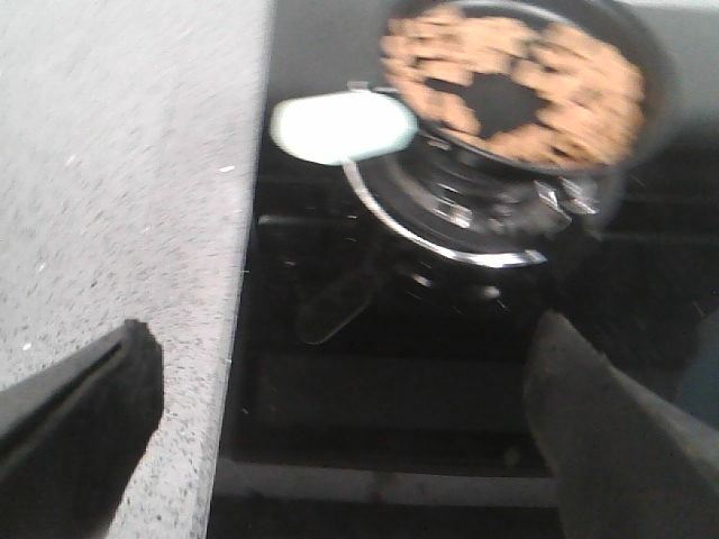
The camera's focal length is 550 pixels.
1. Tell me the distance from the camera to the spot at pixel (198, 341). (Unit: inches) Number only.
11.6
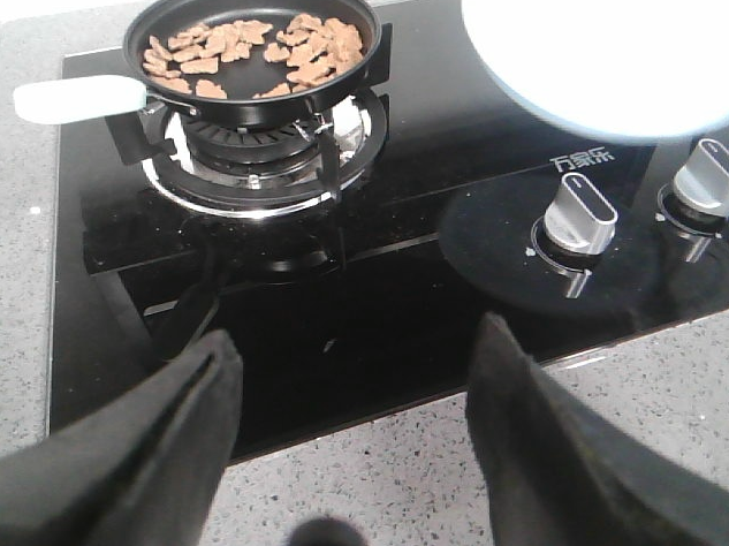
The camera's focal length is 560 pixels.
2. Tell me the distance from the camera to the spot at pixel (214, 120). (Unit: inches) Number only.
13.0
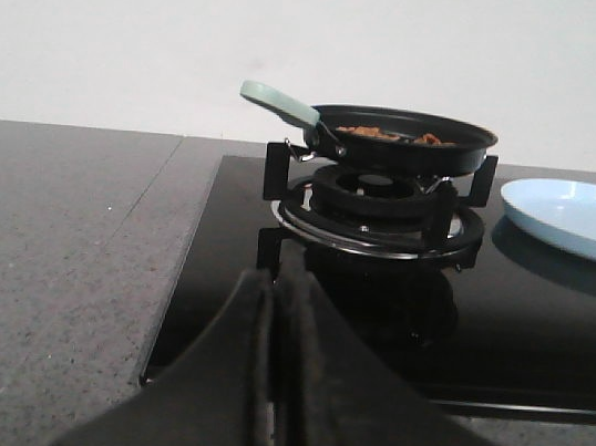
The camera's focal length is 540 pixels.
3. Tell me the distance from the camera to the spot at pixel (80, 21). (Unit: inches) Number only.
26.5
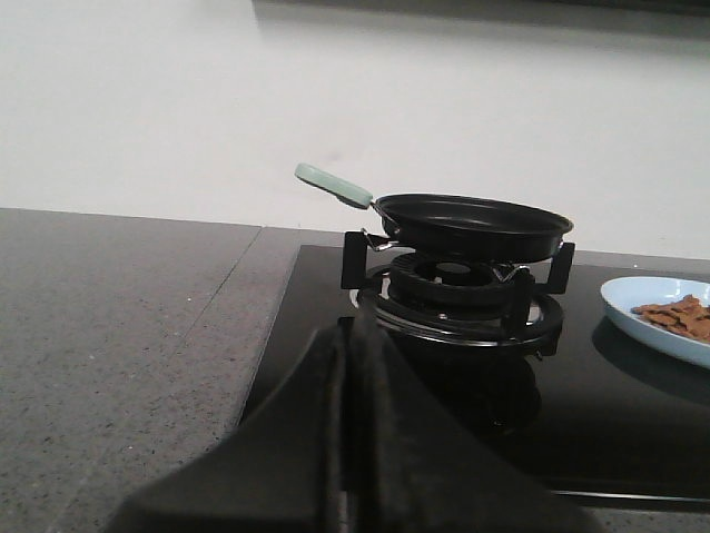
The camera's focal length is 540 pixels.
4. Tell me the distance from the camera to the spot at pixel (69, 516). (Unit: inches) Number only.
9.1
